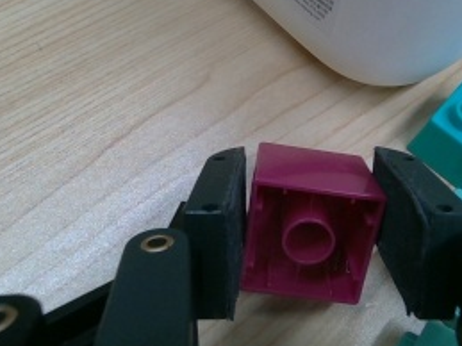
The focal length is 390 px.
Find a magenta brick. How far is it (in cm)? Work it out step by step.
Location: (316, 197)
Edges: (304, 296), (324, 153)
Span in the image = √((324 − 304)² + (296 − 153)²) = 144 px
Actual span ≈ 3.5 cm
Distance from the camera = focal length × actual span ÷ span in the image = 390 × 3.5 ÷ 144 = 9.5 cm
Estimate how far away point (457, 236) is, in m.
0.070
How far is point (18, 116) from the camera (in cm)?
12.4
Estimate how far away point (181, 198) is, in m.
0.118
